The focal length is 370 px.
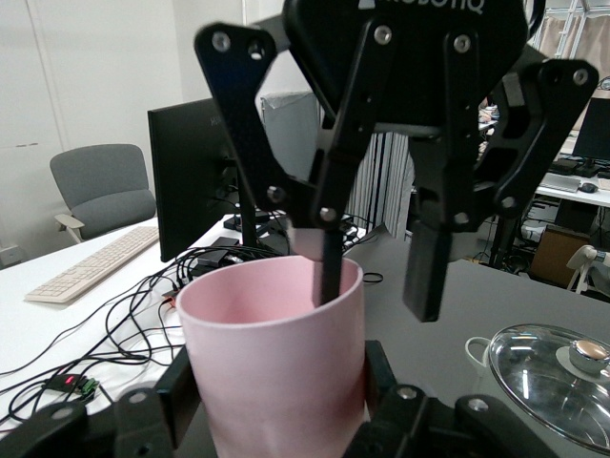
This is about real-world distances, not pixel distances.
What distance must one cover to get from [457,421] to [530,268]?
2.870m

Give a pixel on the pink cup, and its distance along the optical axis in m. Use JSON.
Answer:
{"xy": [277, 363], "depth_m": 0.111}

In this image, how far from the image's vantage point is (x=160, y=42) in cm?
231.9

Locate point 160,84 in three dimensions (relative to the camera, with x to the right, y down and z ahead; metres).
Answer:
(-0.962, -0.968, 2.392)

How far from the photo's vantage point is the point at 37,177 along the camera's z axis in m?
1.968

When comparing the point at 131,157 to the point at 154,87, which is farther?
the point at 154,87

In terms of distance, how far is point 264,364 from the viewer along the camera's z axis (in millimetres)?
110

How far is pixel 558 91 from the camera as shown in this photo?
5.19 inches

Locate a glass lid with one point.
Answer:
(553, 373)

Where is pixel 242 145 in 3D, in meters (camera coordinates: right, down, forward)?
(-0.022, -0.029, 0.123)

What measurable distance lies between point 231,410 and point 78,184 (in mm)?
2027

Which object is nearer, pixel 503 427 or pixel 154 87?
pixel 503 427

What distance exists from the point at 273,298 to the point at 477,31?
0.430ft

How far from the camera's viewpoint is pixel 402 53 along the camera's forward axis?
12.2 cm

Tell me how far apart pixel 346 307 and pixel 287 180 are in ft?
0.157

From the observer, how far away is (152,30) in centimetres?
225.5

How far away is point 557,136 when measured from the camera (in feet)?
0.449

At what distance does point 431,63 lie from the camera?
12.5cm

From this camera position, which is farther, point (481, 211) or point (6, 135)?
point (6, 135)
